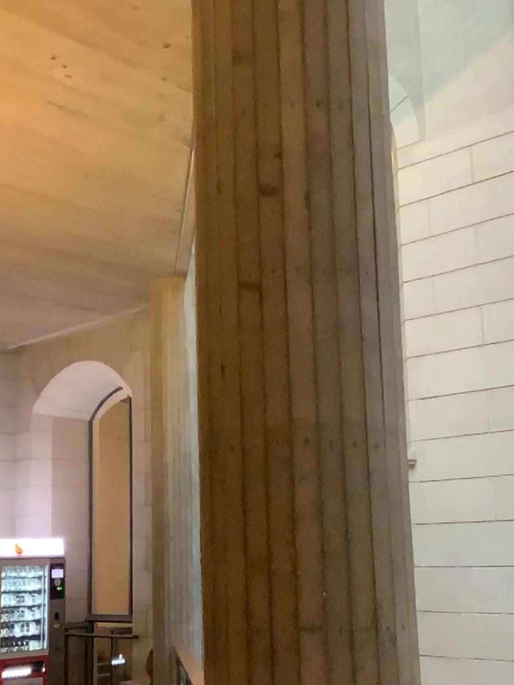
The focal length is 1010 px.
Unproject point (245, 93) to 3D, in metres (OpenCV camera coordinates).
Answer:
(-0.03, -0.64, 2.62)

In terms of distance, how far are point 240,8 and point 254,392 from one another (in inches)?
40.5

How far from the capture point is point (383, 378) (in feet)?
8.17

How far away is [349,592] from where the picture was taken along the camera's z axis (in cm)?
231

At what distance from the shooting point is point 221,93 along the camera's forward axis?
2.71 m

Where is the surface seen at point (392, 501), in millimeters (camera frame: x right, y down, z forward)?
(330, 390, 2456)

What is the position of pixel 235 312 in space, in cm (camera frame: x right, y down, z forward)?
(-5, -8, 252)

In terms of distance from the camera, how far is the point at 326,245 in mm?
2484

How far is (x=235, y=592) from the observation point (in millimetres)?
2372

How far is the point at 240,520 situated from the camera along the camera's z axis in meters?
2.40

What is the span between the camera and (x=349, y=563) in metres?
2.32

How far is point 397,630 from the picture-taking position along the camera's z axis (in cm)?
238

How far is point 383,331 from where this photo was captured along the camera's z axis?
2.52 metres
